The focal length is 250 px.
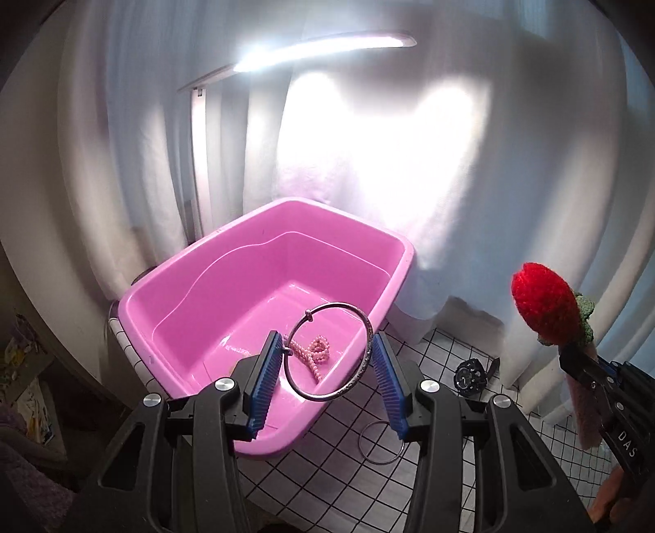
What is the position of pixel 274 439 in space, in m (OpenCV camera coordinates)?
(-0.038, 0.118, 0.150)

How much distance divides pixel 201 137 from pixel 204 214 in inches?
6.08

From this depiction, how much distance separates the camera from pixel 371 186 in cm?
41.8

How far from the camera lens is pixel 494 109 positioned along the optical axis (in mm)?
208

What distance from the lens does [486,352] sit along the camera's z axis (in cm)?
44.4

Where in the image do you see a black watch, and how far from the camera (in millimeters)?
(469,376), 363 millimeters

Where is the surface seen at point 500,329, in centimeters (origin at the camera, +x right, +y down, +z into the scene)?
(34.0, 10.8, 40.6)

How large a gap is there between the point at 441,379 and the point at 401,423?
16.02 inches

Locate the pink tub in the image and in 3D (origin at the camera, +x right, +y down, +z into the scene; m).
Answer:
[184, 282], at (-0.197, 0.010, 0.305)

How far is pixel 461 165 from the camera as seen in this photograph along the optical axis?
0.833 ft

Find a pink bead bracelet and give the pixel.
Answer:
(315, 352)

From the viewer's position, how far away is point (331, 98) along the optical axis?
0.321 m

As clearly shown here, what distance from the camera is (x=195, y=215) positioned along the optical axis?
0.527 m

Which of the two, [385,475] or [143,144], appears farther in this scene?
[143,144]

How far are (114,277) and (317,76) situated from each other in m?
0.541

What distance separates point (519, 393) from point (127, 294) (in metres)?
0.686

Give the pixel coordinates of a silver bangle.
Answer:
[356, 379]

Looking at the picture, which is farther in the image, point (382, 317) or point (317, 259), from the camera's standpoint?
point (317, 259)

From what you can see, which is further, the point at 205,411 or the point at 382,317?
the point at 382,317

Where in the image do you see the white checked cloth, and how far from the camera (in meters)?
(339, 471), 0.272 meters

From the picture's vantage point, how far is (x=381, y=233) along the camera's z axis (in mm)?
388

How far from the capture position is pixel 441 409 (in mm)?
63
